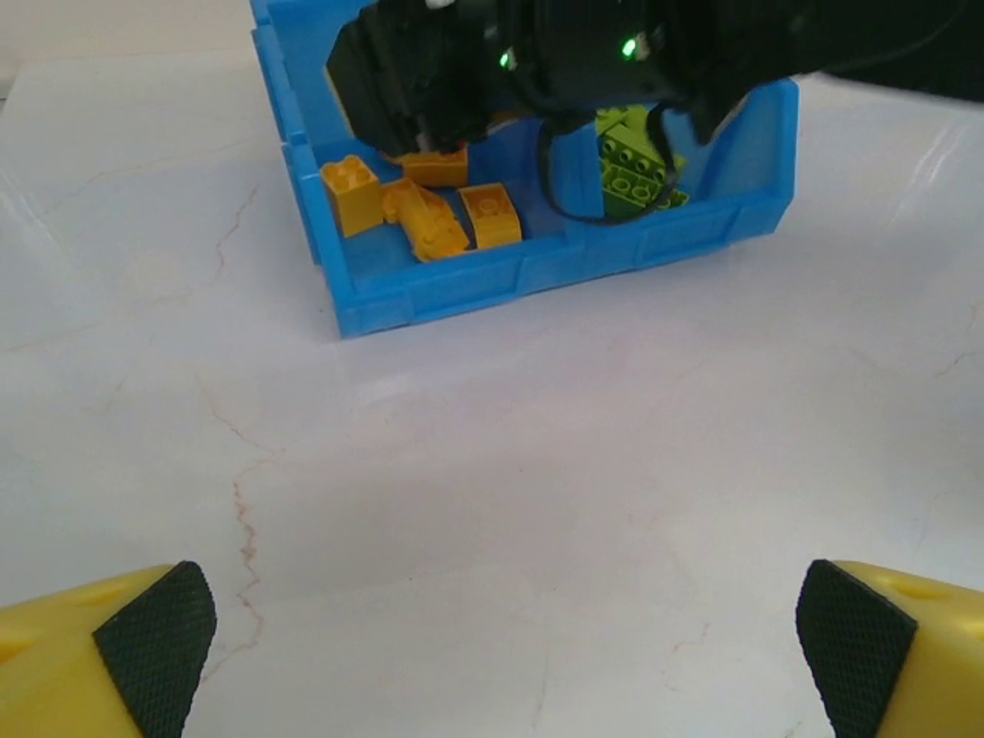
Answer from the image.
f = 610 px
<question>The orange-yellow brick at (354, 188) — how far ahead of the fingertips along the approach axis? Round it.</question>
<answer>Around 14 inches.</answer>
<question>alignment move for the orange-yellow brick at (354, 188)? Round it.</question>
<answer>Left by 4 inches, up by 0 inches.</answer>
